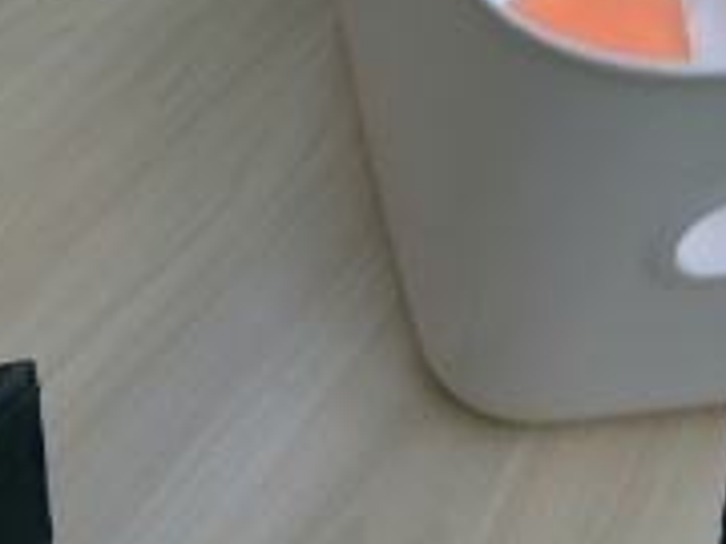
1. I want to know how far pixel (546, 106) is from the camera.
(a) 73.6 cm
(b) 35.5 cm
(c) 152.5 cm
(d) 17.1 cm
(d)
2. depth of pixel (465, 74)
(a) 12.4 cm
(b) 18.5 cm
(b)
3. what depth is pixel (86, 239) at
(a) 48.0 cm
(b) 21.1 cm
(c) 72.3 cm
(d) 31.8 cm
(d)
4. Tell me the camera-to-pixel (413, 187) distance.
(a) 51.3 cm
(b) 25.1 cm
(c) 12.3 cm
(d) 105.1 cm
(b)
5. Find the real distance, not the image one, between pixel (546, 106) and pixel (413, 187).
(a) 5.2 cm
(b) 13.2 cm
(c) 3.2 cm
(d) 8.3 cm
(d)
